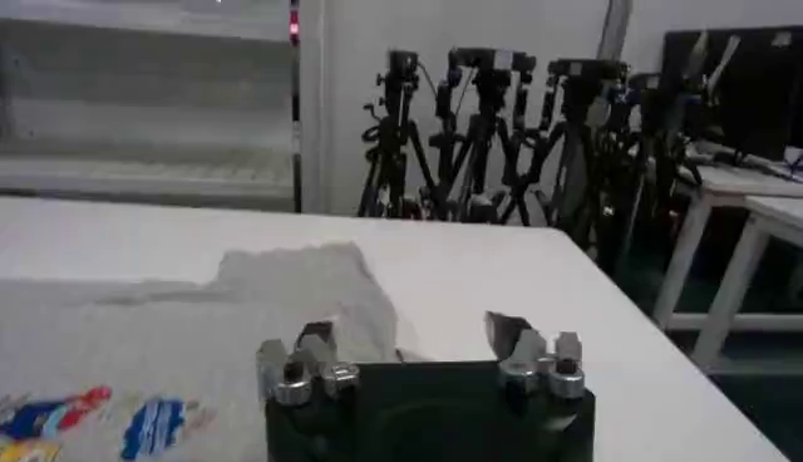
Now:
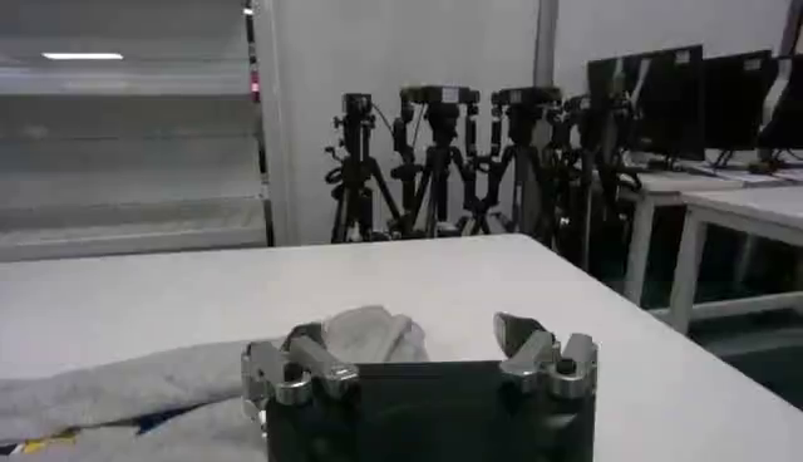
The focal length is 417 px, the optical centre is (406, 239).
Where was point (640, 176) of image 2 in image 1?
[701, 170]
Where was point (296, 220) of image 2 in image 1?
[329, 175]
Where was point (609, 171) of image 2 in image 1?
[667, 161]
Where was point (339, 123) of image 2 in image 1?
[381, 80]
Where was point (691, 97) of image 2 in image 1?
[783, 86]
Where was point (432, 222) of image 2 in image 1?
[466, 195]
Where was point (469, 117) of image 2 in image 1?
[521, 86]
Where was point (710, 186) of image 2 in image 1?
[783, 191]
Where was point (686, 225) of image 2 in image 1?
[746, 232]
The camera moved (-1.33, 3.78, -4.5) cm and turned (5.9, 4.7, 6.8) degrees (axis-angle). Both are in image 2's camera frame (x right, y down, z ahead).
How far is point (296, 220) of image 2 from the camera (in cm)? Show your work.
Match in image 1: (329, 175)
Lens distortion: small
With the camera's turn undone = (329, 175) rotated by (-5.9, -4.7, -6.8) degrees = (289, 229)
Shift in y = 229 - 220 = 9 px, too small to triangulate
Depth: about 160.0 cm
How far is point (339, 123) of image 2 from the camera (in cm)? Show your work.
Match in image 1: (381, 80)
Lens distortion: small
With the camera's turn undone = (381, 80) rotated by (-5.9, -4.7, -6.8) degrees = (332, 132)
Shift in y = 132 - 123 = 9 px, too small to triangulate
Depth: about 122.0 cm
